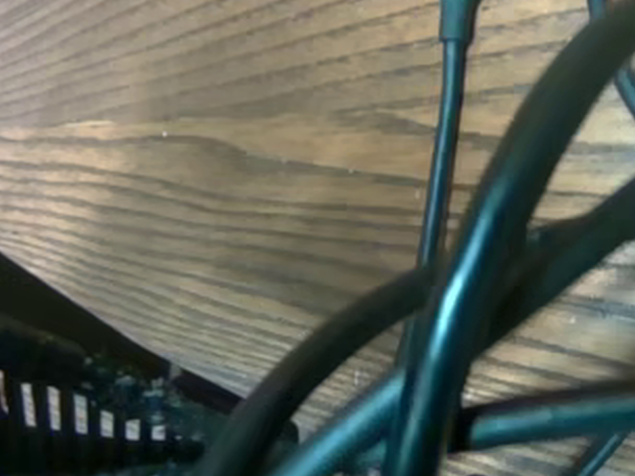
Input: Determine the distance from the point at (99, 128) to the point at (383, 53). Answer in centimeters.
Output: It comes to 12.6 cm.
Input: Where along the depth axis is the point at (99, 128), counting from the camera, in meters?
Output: 0.253 m, roughly.
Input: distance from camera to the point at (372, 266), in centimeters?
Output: Estimated at 16.4 cm.
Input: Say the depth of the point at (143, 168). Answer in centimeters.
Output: That's 23.4 cm.
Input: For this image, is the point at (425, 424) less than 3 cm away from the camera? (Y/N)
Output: N
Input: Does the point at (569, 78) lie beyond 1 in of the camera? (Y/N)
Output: Y
